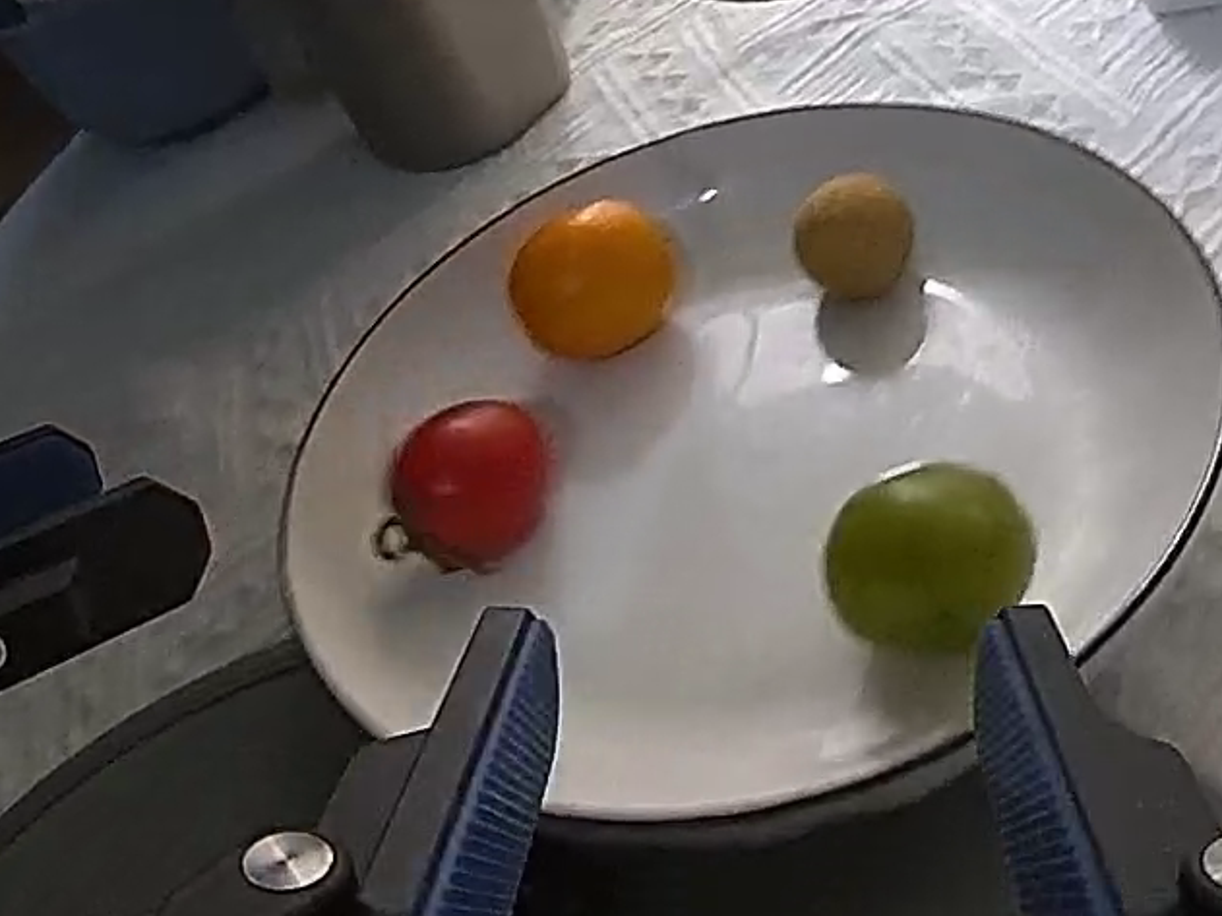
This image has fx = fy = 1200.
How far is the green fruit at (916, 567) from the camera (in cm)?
18.4
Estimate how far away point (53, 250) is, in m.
0.393
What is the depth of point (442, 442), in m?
0.212
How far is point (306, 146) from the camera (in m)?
0.395
